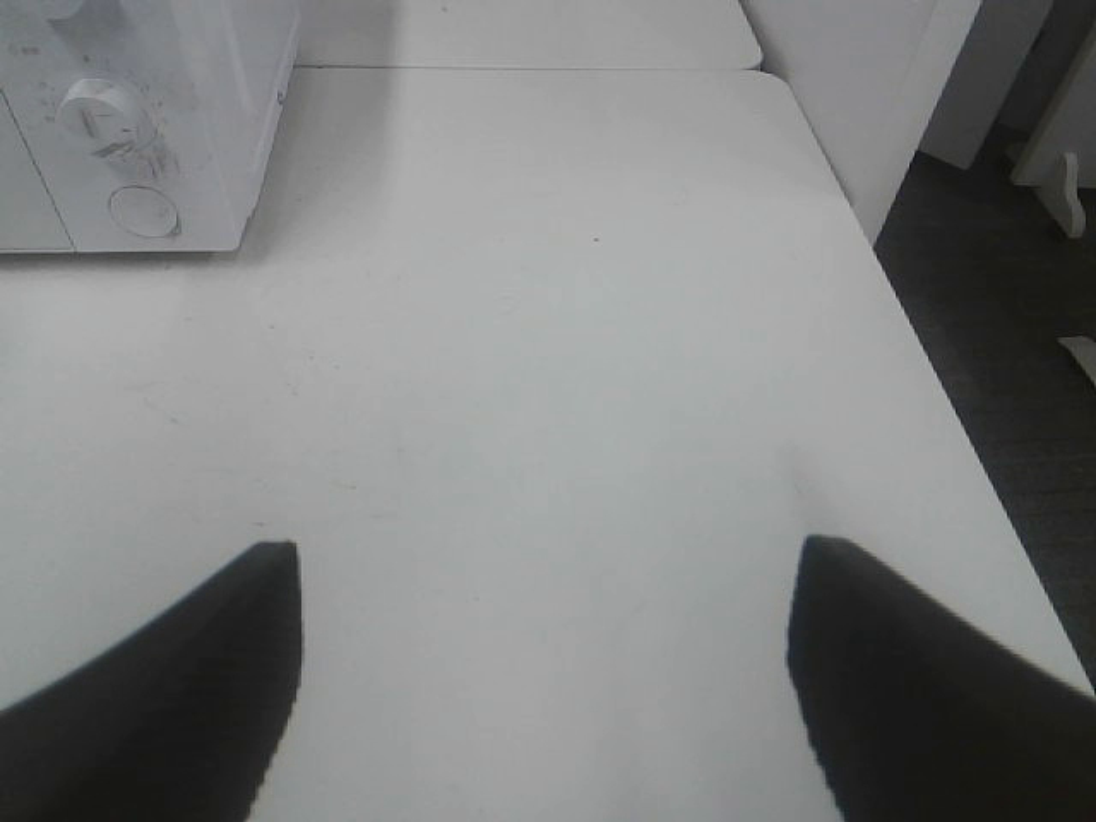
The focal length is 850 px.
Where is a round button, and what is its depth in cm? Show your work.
Location: (142, 209)
Edges: (112, 212), (177, 212)
Span in the image = 177 - 112 = 65 px
Physical span ≈ 3.5 cm
Distance = focal length * physical span / span in the image = 850 * 3.5 / 65 = 45.8 cm
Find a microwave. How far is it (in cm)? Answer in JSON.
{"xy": [142, 103], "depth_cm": 43.5}
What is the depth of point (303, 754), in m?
0.34
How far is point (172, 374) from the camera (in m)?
0.47
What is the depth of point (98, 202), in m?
0.48
